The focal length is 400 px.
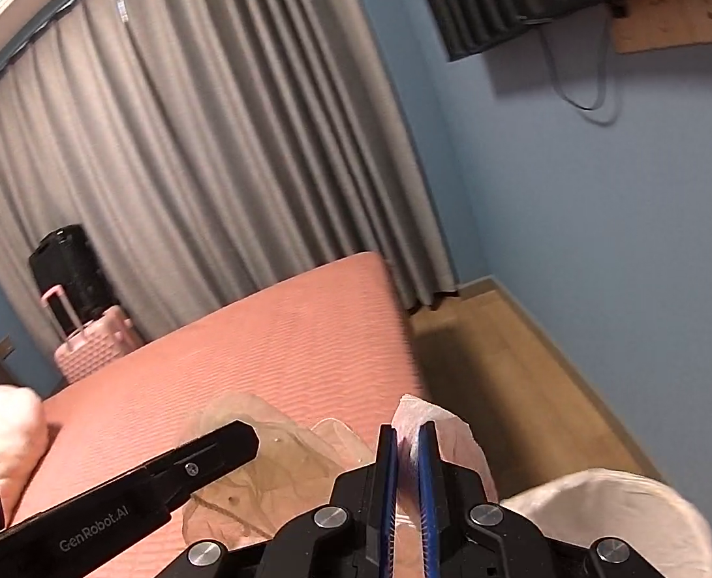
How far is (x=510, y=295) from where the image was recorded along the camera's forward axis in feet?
5.12

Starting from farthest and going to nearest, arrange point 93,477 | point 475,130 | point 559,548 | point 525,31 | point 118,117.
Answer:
point 118,117 > point 475,130 > point 93,477 > point 525,31 > point 559,548

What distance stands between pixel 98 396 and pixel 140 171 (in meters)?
0.96

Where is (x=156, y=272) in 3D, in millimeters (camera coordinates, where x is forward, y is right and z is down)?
(1751, -949, -102)

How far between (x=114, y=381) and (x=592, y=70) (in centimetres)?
162.9

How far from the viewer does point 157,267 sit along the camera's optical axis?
5.711ft

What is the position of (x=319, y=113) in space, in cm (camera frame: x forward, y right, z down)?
(152.8, -16.2, -71.5)

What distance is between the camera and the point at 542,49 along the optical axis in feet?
2.07

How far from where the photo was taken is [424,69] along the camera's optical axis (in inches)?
57.04

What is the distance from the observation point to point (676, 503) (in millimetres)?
251

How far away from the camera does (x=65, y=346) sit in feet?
5.28

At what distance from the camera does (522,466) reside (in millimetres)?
917

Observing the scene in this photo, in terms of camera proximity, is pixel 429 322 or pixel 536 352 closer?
pixel 536 352

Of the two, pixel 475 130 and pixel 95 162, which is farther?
pixel 95 162

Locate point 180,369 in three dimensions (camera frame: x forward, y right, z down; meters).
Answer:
(1.068, -0.510, 0.215)

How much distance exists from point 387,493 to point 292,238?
1694 millimetres

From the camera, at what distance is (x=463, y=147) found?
1458 mm

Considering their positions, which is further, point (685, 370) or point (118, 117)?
point (118, 117)

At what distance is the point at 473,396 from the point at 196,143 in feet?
4.93

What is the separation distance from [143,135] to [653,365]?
6.525 feet

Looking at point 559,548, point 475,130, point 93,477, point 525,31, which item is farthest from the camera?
point 475,130

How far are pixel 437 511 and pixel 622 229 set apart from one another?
74.0cm

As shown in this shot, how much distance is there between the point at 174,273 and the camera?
1.74m
